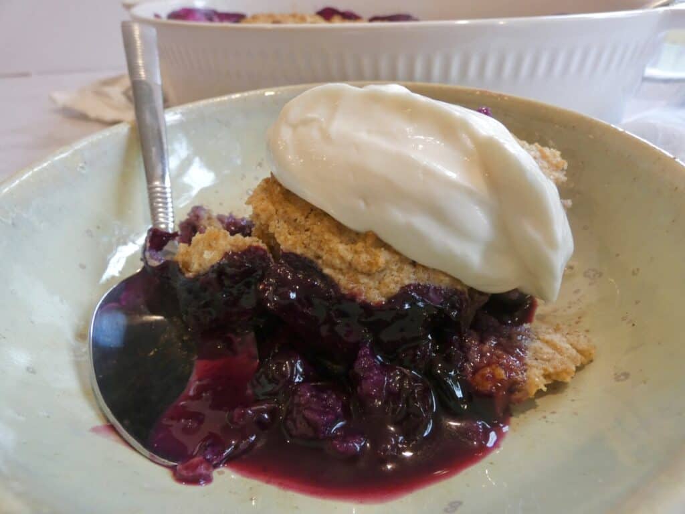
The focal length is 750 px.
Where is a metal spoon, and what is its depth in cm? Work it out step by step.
Position in the image: (138, 302)
Edge pixels: (138, 450), (151, 28)
Size in pixels = sqrt((151 - 138)**2 + (450 - 28)**2) = 422 px
Real size ~ 12.1 cm
Depth = focal length * real size / size in pixels = 750 * 12.1 / 422 = 21.5 cm
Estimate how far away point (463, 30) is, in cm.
27.4
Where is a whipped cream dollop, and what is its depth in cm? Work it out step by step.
Position in the image: (427, 184)
Edge pixels: (281, 112), (570, 254)
Size in pixels = sqrt((570 - 281)**2 + (254 - 112)**2) = 322 px
Real size ~ 8.1 cm
Depth = focal length * real size / size in pixels = 750 * 8.1 / 322 = 18.9 cm
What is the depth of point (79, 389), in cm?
19.2
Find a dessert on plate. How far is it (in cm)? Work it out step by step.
Position in the image: (368, 300)
Edge pixels: (190, 482), (522, 142)
Size in pixels = sqrt((522 - 190)**2 + (482 - 142)**2) = 475 px
Real size ~ 12.1 cm
Depth = focal length * real size / size in pixels = 750 * 12.1 / 475 = 19.1 cm
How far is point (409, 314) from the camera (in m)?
0.191
